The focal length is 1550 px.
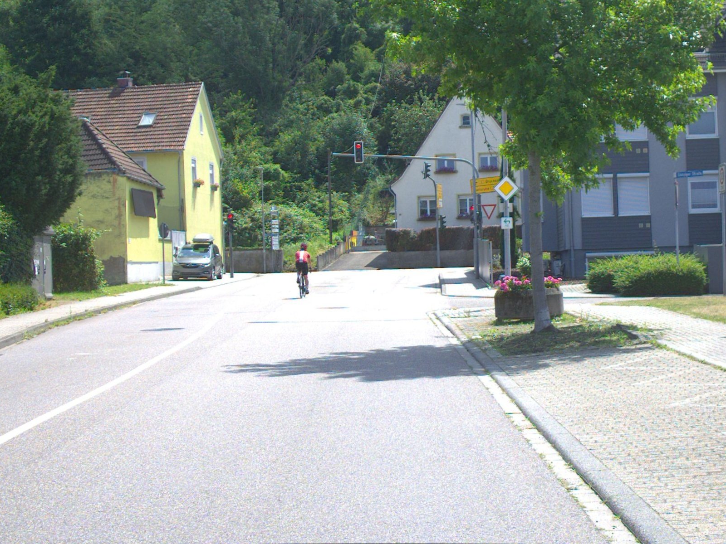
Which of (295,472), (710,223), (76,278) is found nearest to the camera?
(295,472)

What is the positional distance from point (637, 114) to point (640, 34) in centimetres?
214

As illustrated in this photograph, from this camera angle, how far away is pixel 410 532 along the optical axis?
8.38 meters

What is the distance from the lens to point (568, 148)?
21799 mm

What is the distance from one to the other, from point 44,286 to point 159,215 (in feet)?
89.1

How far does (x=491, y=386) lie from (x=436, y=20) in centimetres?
616

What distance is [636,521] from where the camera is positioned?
28.1 ft

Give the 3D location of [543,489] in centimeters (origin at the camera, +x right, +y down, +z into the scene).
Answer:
(114, 136, 977)

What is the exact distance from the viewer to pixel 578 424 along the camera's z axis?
12.8m

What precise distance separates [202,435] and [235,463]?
1.50 metres

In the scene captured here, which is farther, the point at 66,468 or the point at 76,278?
the point at 76,278

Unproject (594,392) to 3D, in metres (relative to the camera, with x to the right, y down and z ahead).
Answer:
(2.25, 1.17, 15.12)

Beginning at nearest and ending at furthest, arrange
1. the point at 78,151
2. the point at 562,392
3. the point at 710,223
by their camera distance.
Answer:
the point at 562,392 < the point at 78,151 < the point at 710,223

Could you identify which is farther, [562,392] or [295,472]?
[562,392]

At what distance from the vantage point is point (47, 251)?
42301mm

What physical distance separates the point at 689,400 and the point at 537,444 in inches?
93.0

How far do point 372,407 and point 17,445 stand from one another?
3664 mm

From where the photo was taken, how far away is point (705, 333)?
20.7 metres

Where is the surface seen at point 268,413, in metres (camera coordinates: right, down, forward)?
(-0.85, 1.27, 14.01)

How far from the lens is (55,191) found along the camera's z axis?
133 feet

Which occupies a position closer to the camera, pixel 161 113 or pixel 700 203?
pixel 700 203

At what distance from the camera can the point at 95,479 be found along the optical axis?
10161mm

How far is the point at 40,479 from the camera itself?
10.2 m
